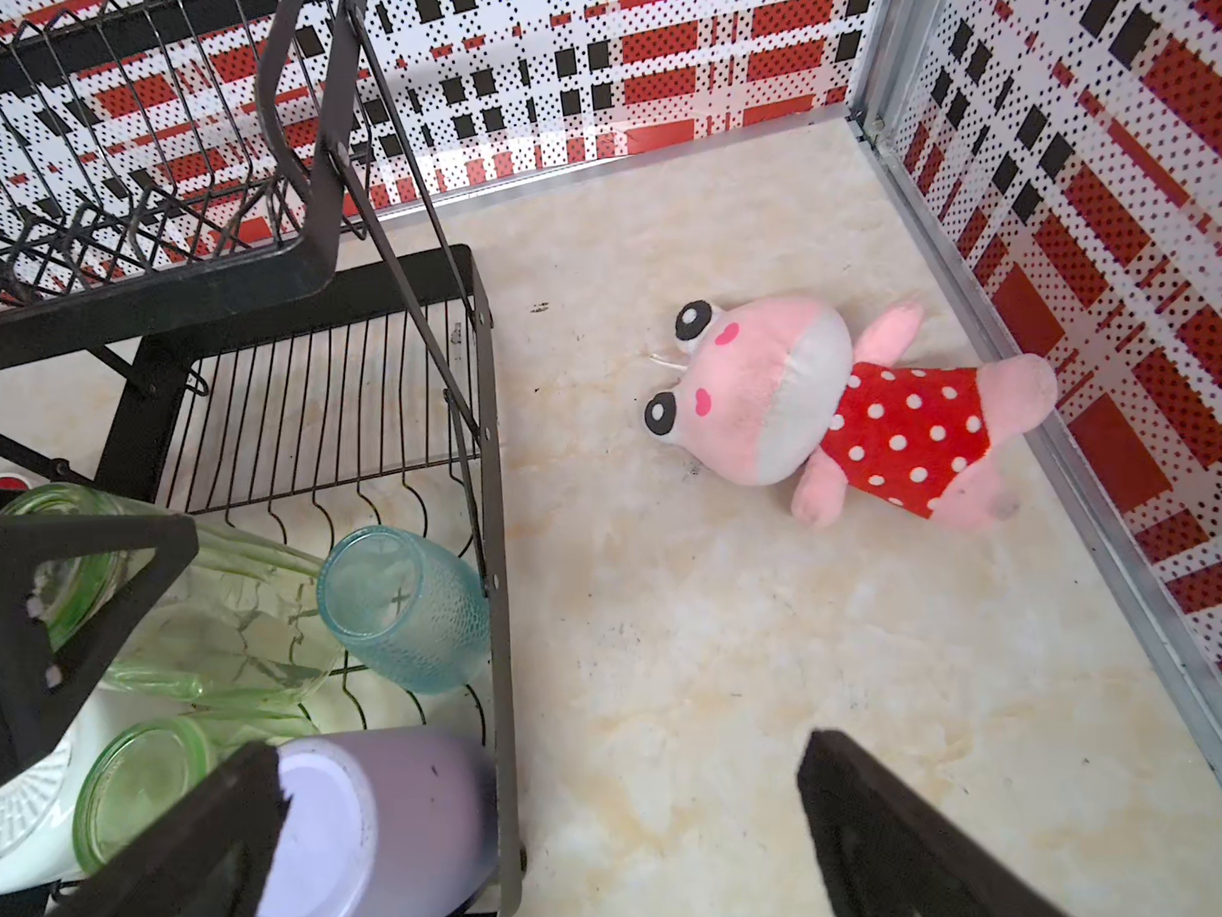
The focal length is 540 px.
I'd like to know the width of the teal tumbler at [400, 596].
[a] 0.066 m [b] 0.036 m
Answer: a
Nearer to camera: the red dotted dress at [905, 438], or the teal tumbler at [400, 596]?
[a] the red dotted dress [b] the teal tumbler
Answer: b
